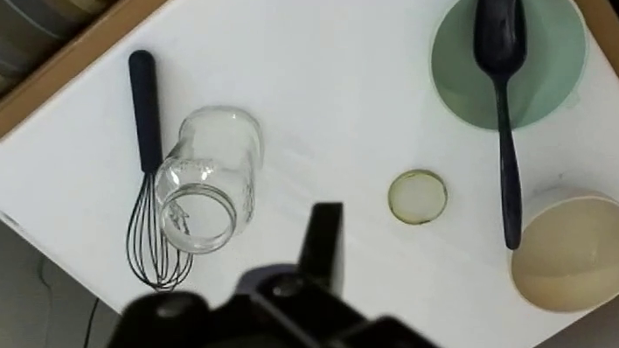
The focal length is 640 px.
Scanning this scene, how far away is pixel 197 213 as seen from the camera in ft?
1.790

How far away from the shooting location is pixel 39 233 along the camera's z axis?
75.3 centimetres

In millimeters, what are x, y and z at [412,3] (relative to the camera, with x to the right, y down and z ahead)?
(101, -169, 621)

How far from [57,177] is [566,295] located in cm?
57.3

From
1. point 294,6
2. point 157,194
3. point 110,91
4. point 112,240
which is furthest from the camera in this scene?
point 112,240

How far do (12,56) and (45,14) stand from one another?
61 mm

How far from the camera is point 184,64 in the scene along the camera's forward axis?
658 mm

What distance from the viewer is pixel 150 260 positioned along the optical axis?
2.496 ft

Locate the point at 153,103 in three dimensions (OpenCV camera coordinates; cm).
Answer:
(-15.0, -7.0, 65.8)

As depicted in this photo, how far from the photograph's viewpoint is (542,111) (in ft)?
1.956

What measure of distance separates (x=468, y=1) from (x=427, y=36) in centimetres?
7.1

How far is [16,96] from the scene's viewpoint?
718 mm

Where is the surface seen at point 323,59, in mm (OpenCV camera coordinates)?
(14, -116, 650)

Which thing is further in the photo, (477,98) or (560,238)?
(560,238)

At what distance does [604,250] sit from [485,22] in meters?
0.304

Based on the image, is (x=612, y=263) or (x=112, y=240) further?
(x=112, y=240)

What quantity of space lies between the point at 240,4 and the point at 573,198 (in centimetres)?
38.5

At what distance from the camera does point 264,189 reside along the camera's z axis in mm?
716

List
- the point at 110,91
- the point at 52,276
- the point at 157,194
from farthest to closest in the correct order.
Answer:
the point at 52,276
the point at 110,91
the point at 157,194

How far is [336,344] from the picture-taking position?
9.4 centimetres

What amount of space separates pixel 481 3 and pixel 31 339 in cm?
99.2

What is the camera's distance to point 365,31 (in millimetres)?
636

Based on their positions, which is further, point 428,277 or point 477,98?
point 428,277
